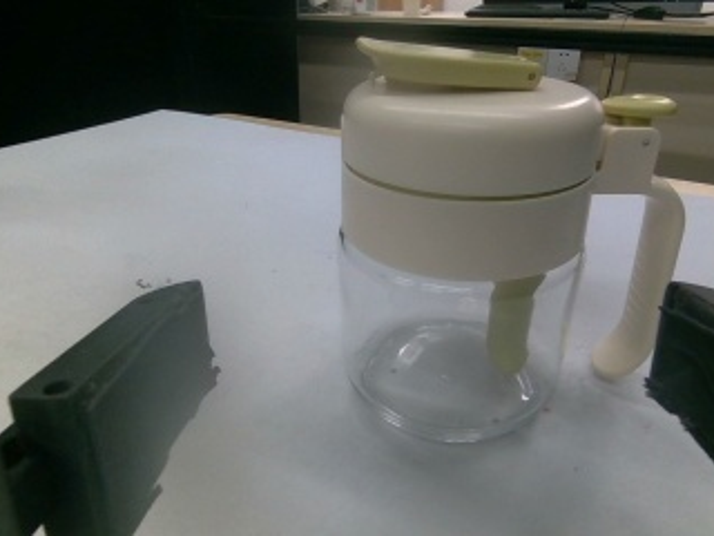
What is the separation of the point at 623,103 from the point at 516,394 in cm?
9.9

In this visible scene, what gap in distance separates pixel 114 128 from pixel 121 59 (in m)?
0.551

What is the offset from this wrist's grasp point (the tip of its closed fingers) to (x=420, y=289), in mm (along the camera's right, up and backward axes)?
(3, 0, -30)

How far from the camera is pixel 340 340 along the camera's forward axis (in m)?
0.225

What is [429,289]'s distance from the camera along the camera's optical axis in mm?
141

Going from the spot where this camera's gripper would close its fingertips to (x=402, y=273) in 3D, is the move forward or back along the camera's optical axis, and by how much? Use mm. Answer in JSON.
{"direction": "forward", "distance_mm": 30}

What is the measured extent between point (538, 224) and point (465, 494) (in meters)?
0.090

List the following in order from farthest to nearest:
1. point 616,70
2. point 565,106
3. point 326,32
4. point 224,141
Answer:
1. point 326,32
2. point 616,70
3. point 224,141
4. point 565,106

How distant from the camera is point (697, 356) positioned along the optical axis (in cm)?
7.2

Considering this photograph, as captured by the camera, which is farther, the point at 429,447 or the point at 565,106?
the point at 429,447

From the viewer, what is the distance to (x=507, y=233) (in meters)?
0.126

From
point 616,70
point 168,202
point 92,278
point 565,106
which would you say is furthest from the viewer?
point 616,70

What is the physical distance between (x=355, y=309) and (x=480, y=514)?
0.075 meters

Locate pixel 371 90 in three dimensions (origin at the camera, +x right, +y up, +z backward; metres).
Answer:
(0.004, 0.051, -0.139)

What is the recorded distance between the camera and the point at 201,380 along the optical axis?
0.082 metres

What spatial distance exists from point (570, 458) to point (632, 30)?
1404mm

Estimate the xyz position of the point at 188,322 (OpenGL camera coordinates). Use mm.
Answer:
(-26, -8, -77)

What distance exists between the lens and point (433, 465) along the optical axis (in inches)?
6.47

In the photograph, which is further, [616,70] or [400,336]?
[616,70]

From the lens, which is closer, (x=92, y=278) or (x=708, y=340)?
(x=708, y=340)

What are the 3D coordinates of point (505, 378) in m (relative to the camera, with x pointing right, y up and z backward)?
(0.049, -0.036, -0.157)

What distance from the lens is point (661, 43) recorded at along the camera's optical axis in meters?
1.196

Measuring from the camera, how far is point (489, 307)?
0.458ft

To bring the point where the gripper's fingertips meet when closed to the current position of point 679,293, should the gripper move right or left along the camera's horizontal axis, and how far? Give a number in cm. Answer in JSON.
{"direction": "right", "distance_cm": 3.8}

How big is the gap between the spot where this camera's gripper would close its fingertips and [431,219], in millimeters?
25

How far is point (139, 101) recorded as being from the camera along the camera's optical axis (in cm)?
107.0

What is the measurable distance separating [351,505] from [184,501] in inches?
2.11
